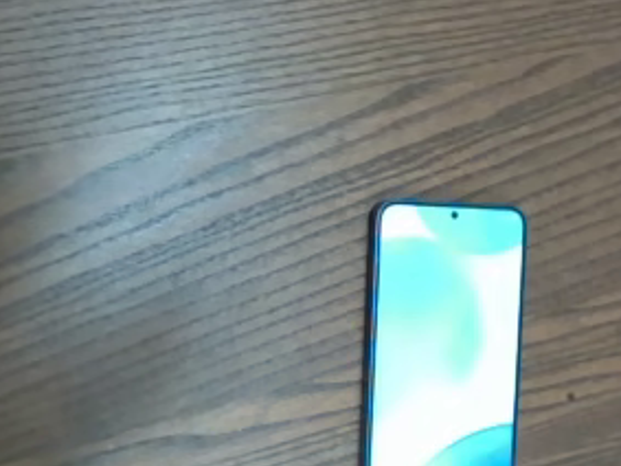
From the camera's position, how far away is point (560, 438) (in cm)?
36.0

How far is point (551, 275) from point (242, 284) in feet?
0.509

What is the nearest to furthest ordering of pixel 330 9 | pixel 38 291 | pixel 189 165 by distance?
pixel 38 291, pixel 189 165, pixel 330 9

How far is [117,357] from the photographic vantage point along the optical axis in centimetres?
28.6

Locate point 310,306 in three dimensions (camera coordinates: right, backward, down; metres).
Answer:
(-0.001, -0.315, 0.032)

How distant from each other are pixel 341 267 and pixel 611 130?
157 mm

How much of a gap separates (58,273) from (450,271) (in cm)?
17.2

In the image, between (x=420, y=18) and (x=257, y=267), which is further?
(x=420, y=18)

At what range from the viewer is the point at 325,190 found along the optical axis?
12.50 inches

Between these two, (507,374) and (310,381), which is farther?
(507,374)

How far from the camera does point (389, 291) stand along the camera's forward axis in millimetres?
319

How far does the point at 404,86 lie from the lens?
1.084ft

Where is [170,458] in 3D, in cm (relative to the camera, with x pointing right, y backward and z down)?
(-6.0, -29.4, 9.5)

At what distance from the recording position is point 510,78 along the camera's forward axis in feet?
1.145

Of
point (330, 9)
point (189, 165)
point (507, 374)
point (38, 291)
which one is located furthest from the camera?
point (507, 374)

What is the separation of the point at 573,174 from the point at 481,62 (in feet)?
0.238

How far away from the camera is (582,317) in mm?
364

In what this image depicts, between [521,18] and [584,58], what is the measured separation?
3.9 cm

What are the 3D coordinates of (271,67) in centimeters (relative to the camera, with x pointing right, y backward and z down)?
(-1.8, -30.9, -7.1)

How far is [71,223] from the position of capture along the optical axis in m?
0.280

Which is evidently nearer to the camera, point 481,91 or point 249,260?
point 249,260

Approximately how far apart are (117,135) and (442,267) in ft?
0.503

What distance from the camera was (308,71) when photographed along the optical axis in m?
0.315
